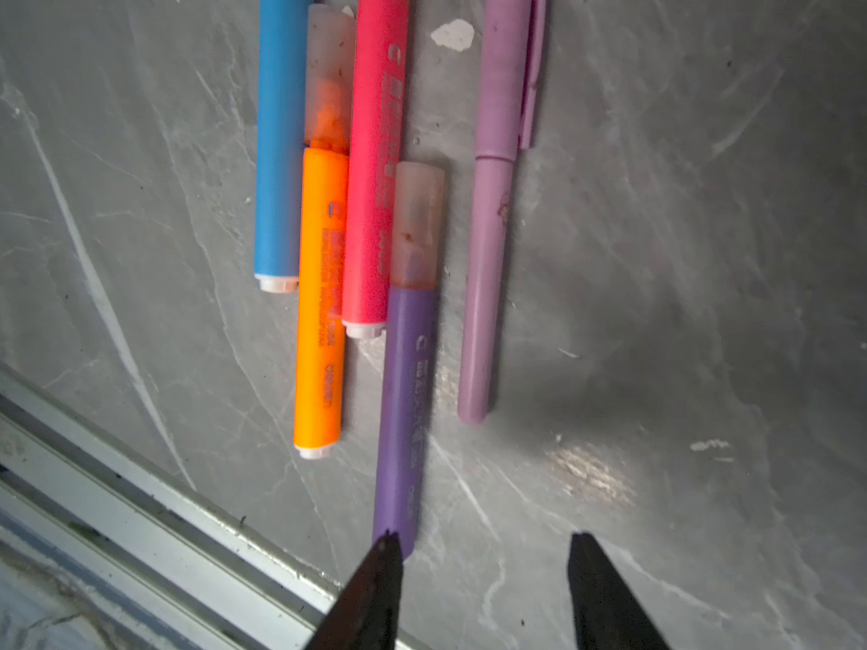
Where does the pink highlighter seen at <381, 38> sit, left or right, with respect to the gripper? left
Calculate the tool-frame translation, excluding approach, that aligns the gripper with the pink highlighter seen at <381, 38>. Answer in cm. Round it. 3 cm to the left and 10 cm up
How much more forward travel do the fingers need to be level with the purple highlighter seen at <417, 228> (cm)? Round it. 6 cm
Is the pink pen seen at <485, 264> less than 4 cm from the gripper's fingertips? nope
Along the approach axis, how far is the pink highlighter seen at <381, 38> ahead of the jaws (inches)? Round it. 3 in
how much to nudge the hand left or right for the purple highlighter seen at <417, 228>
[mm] 17 mm to the left
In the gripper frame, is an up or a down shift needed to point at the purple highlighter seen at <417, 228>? up
